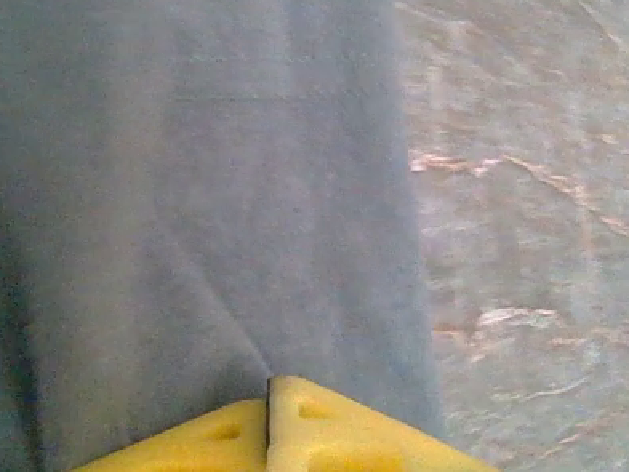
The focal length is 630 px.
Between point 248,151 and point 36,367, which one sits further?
point 248,151

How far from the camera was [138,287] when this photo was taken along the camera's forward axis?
9.5 cm

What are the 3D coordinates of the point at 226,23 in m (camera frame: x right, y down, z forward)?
(-0.016, -0.039, 0.111)

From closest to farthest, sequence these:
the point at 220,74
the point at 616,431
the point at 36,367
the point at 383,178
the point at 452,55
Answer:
the point at 36,367 < the point at 220,74 < the point at 383,178 < the point at 452,55 < the point at 616,431

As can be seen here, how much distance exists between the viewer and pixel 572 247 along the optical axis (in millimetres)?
184

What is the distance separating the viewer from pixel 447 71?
0.508 feet

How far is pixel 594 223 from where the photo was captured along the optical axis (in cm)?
19.4

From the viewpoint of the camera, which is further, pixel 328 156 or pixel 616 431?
pixel 616 431

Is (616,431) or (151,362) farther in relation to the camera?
(616,431)

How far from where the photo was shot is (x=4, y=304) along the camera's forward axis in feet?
0.269

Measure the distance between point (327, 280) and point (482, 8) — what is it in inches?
3.74

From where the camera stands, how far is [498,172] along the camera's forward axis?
0.537 feet

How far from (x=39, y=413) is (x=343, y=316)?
0.191ft

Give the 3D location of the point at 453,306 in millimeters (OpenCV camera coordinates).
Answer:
(31, 15, 145)

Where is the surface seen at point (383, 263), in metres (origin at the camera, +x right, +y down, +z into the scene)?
(0.014, 0.005, 0.132)

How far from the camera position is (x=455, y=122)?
0.154 metres

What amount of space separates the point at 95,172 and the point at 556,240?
132 millimetres

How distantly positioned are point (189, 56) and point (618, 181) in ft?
0.520

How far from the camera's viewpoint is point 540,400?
16.3 cm

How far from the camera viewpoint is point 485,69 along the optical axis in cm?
16.6

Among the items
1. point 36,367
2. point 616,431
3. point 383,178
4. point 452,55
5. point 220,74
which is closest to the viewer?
point 36,367

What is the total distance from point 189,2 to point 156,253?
4.5 cm
